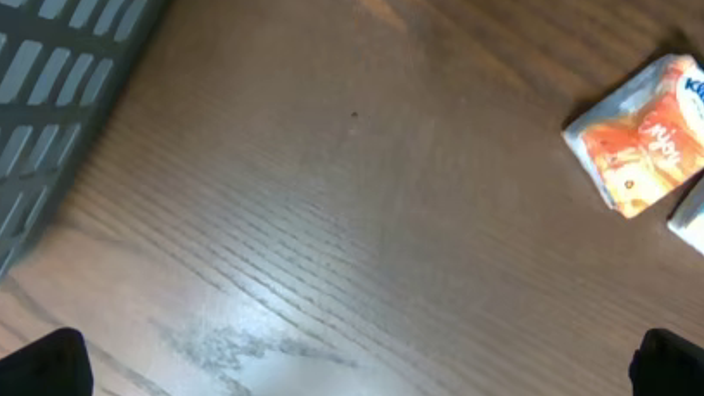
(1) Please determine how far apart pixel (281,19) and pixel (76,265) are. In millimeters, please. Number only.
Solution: 186
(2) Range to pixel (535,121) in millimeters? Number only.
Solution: 307
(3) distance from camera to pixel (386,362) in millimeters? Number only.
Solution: 324
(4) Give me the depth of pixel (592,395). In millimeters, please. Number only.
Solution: 317
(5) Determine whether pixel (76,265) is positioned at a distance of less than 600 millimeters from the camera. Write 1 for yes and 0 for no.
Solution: 1
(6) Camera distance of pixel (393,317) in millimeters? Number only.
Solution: 321
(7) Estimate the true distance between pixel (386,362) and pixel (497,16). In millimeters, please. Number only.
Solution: 203
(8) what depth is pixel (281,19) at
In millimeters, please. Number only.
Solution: 311
